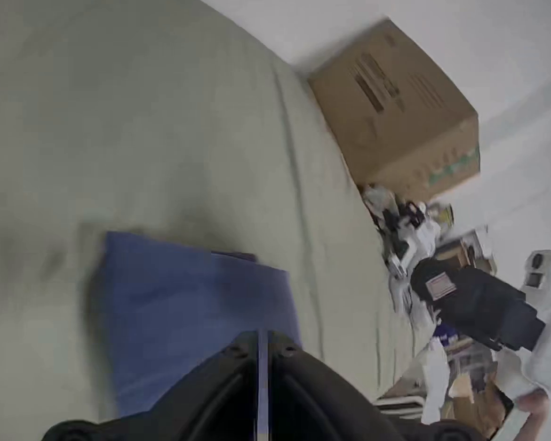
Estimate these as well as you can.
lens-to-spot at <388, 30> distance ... 88.2 cm
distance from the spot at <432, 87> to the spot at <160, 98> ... 86.2 cm
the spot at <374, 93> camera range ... 89.4 cm
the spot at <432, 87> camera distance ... 74.7 cm
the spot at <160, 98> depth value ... 32.9 cm
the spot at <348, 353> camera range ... 40.3 cm
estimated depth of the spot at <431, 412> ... 70.1 cm
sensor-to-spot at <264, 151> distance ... 48.6 cm
